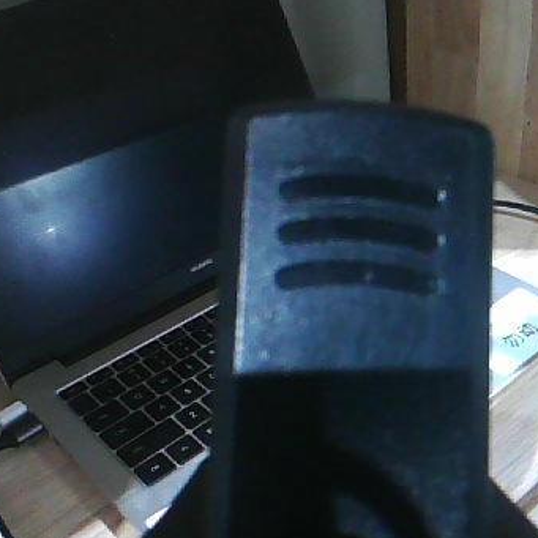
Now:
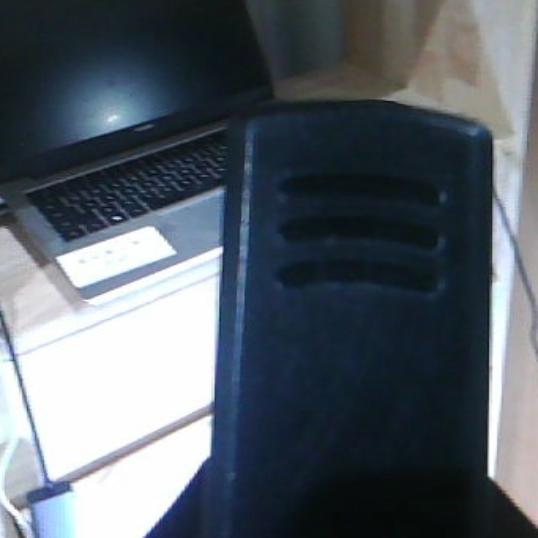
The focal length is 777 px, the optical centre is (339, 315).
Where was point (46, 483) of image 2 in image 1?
out of view
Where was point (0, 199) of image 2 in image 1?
[22, 406]
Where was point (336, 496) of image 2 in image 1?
moved
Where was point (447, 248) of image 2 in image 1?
moved
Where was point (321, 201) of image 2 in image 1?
moved
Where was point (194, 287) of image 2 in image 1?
hidden
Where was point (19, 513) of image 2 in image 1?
out of view
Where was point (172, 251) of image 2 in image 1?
hidden
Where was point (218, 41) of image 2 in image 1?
hidden
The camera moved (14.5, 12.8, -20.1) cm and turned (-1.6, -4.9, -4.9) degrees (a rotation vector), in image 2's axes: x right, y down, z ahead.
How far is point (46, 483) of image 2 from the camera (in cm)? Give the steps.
In image 1: out of view, so can't triangulate
Estimated depth ≈ 58.9 cm
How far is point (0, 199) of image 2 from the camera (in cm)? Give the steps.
In image 1: (22, 406)
Lens distortion: small
Corrected for the turn = (22, 406) rotated by (1.6, 4.9, 4.9) degrees = (92, 358)
Shift in y = 358 - 199 = 159 px
Pixels from centre = 358 - 315 = 43 px
Depth = (focal length * move down - pixels from centre * move ahead) / shift = (777 * 12.8 - 43 * (-20.1)) / 159 = (9945.6 - (-864.3)) / 159 = 10809.9 / 159 = 68.0 cm
